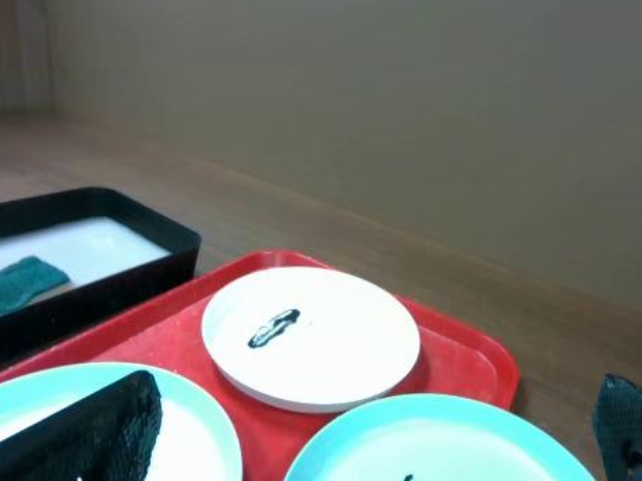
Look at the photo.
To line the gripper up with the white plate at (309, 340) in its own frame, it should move 6.1 centimeters left and 18.3 centimeters down.
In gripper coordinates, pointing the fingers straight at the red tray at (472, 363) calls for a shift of 8.6 centimeters right and 21.3 centimeters down.
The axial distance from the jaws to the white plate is 24.7 centimeters.
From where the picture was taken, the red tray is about 41.4 centimeters away.
